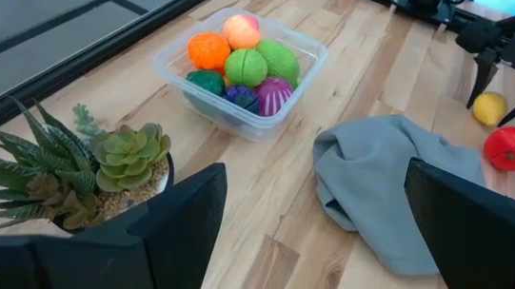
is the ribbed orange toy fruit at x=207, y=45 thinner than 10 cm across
Yes.
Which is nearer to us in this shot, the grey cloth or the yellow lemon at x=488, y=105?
That would be the grey cloth.
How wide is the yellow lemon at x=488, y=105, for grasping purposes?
Roughly 4.7 cm.
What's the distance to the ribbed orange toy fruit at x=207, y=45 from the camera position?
Looks like 37.3 cm.
